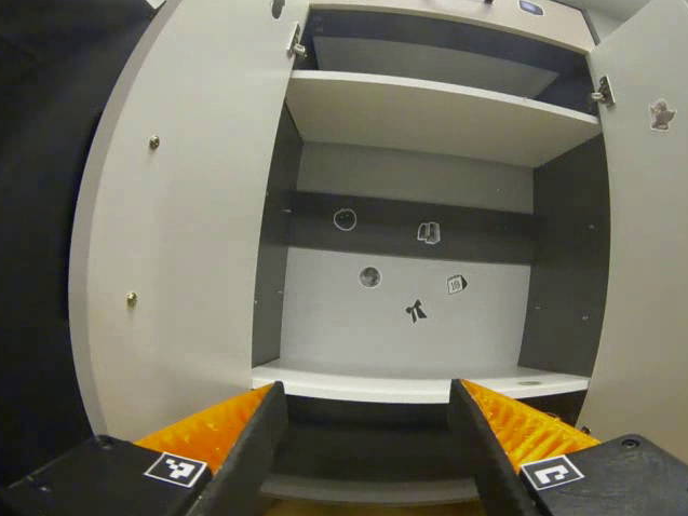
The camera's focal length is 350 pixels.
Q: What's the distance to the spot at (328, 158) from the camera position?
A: 68.2 centimeters
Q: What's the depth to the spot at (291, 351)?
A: 70.9 centimeters
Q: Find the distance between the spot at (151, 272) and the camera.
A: 18.5 centimeters
